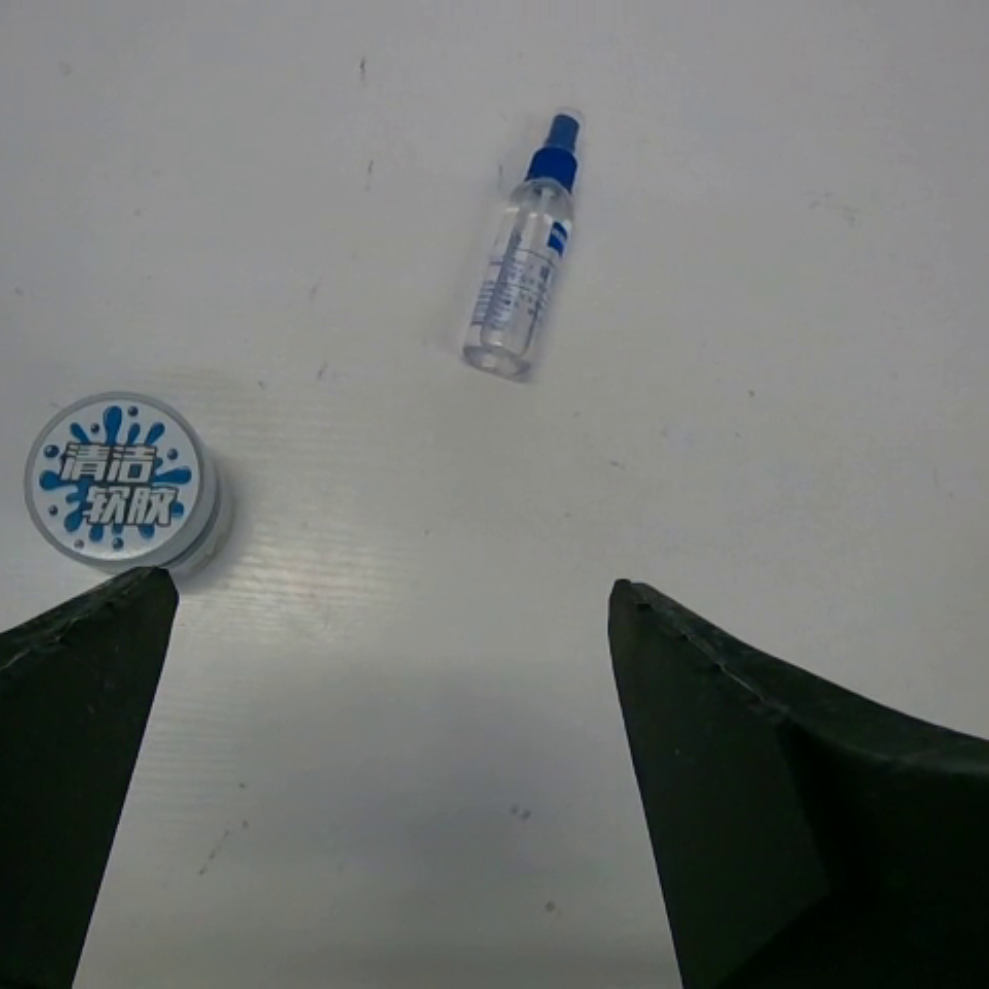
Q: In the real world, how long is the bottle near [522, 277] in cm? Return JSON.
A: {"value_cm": 13.0}
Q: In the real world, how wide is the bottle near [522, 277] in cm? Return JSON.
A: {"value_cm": 3.0}
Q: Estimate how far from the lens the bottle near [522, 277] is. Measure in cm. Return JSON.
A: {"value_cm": 35.6}
